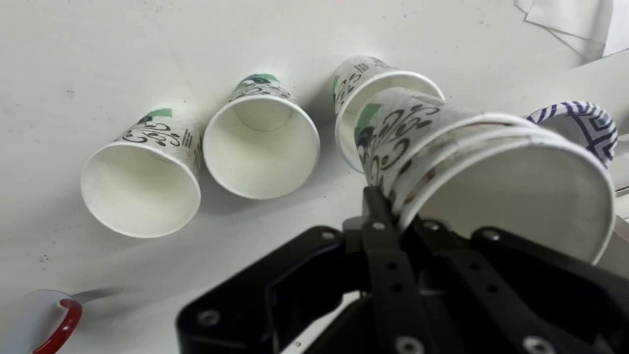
**Determine whether the spot at pixel (79, 42) is located at a distance greater than 18cm from the camera.
Options: No | Yes**
Yes

**ok so the spot at pixel (127, 64) and the spot at pixel (337, 215), which one is further away from the camera in this shot
Options: the spot at pixel (337, 215) | the spot at pixel (127, 64)**
the spot at pixel (337, 215)

**Depth to the spot at pixel (469, 148), please.
Options: 7.8cm | 13.8cm**
13.8cm

**What is the depth value of the spot at pixel (44, 327)?
Options: 86.2cm | 41.9cm**
41.9cm

**Tell me: the spot at pixel (128, 71) or the spot at pixel (278, 242), which is nearer the camera?
Options: the spot at pixel (128, 71) | the spot at pixel (278, 242)**
the spot at pixel (128, 71)

**Calculate the distance from the spot at pixel (128, 71) to the spot at pixel (469, 148).
Options: 15.7cm | 31.8cm**
31.8cm

